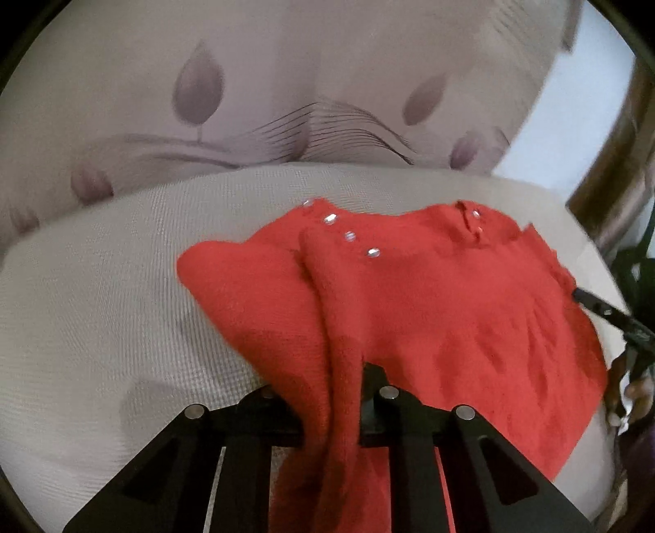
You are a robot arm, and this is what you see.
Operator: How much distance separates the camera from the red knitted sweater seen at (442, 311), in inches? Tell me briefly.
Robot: Its depth is about 6.6 inches.
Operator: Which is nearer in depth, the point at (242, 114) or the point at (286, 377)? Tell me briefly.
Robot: The point at (286, 377) is closer.
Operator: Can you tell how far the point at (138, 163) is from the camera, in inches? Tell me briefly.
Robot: Roughly 7.5 inches from the viewpoint.
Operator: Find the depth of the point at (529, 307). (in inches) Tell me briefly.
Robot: I'd estimate 7.6 inches.
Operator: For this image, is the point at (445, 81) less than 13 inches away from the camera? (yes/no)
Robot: yes
